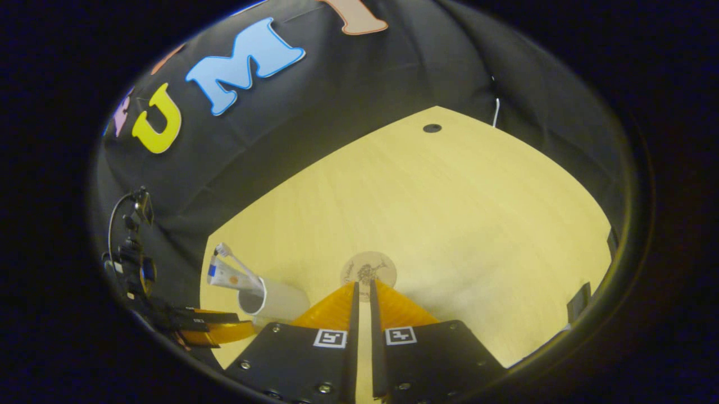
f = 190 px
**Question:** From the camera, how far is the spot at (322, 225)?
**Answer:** It's about 15 inches away.

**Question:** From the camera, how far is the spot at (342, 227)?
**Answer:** It's about 13 inches away.

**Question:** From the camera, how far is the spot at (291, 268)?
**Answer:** It's about 13 inches away.

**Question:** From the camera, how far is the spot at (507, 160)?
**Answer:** It's about 10 inches away.

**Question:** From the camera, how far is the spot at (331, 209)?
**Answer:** It's about 15 inches away.

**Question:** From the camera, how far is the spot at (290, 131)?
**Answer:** It's about 18 inches away.

